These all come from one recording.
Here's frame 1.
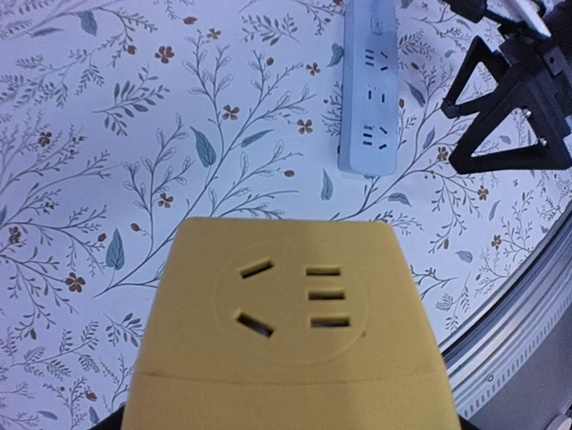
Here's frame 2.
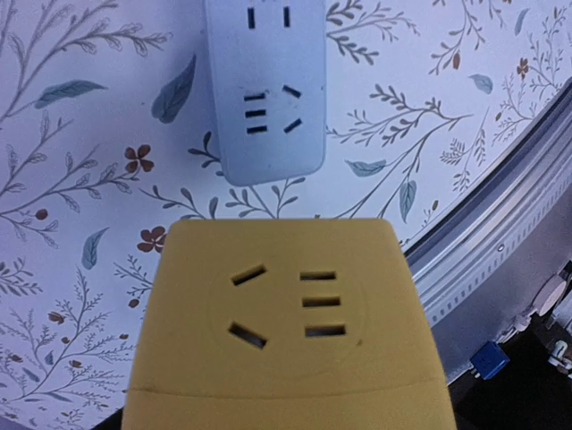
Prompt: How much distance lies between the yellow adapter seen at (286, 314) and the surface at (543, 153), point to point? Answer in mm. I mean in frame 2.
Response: 332 millimetres

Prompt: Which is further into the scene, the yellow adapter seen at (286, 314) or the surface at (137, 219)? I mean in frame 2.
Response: the surface at (137, 219)

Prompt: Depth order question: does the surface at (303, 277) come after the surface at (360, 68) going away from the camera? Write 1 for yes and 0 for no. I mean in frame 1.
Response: 0

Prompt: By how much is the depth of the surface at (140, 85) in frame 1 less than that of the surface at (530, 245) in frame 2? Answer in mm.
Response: 105 millimetres

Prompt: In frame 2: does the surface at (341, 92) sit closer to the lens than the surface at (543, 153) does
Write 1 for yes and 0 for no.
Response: 1

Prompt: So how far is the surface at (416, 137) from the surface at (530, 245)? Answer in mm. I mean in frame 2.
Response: 316 millimetres

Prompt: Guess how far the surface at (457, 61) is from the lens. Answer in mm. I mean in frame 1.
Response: 281 millimetres

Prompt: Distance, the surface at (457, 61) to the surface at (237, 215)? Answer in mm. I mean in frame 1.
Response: 295 millimetres

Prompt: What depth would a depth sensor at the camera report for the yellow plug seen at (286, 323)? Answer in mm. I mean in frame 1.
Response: 53 millimetres

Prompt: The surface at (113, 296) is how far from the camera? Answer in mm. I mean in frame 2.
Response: 161 millimetres

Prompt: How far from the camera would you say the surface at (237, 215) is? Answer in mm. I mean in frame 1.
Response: 239 millimetres

